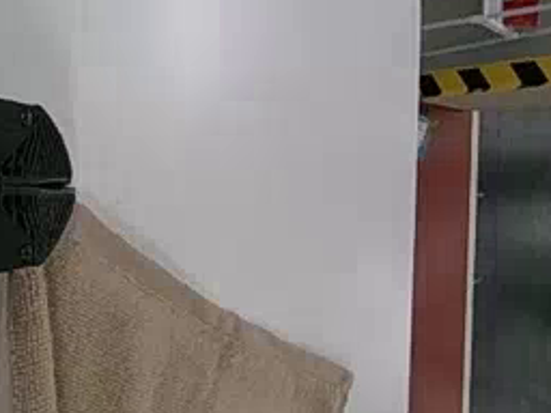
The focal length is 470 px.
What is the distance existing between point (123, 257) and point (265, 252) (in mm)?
108

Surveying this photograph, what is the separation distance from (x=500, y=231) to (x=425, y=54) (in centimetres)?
176.7

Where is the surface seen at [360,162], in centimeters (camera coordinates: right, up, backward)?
(7.0, 3.7, -39.7)

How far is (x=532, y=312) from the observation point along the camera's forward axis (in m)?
3.927

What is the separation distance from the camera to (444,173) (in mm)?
2557

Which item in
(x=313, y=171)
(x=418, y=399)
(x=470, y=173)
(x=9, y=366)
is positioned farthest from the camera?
(x=470, y=173)

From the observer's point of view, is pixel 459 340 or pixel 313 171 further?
pixel 459 340

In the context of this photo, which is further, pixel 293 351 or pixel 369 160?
pixel 369 160

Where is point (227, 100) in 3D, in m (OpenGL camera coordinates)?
(-0.030, 0.066, -0.285)

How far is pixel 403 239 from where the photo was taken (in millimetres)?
458

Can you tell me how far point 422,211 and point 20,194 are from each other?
2373 millimetres

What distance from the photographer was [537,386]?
13.446ft

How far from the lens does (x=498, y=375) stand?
337.6 cm

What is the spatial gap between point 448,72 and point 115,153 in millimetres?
1943

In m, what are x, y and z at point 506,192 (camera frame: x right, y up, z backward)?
(1.559, 0.101, -3.324)

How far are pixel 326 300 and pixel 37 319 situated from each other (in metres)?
0.227

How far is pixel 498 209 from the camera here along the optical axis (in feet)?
10.578

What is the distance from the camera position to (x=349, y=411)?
1.339 feet

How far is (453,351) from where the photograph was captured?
2.793 meters

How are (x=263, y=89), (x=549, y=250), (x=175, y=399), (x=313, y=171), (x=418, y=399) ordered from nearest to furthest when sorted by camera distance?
(x=175, y=399), (x=263, y=89), (x=313, y=171), (x=418, y=399), (x=549, y=250)

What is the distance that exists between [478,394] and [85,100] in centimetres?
346.5

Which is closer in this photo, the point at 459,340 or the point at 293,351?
the point at 293,351

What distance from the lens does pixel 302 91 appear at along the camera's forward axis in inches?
13.28
